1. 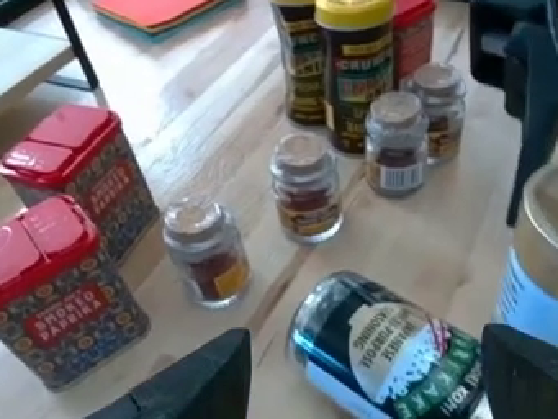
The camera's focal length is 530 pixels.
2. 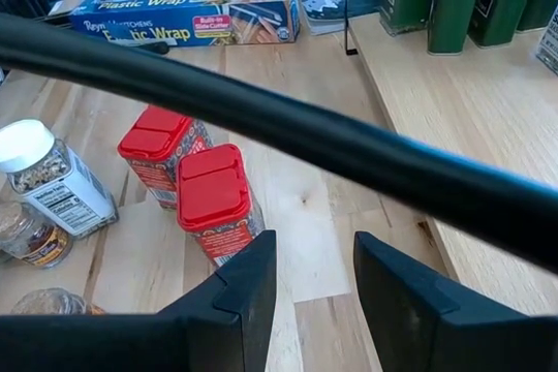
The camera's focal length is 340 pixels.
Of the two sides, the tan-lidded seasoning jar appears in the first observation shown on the right.
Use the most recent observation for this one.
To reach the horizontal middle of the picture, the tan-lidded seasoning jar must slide right.
